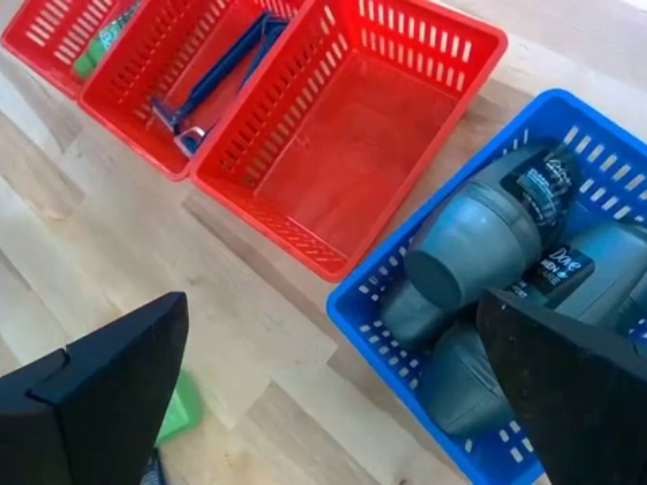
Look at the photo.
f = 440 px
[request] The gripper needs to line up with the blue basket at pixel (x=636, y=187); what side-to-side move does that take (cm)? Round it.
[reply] Right 14 cm.
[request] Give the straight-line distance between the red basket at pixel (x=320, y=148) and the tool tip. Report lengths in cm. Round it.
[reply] 20 cm.
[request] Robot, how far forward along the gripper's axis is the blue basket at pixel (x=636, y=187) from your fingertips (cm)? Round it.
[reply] 10 cm.
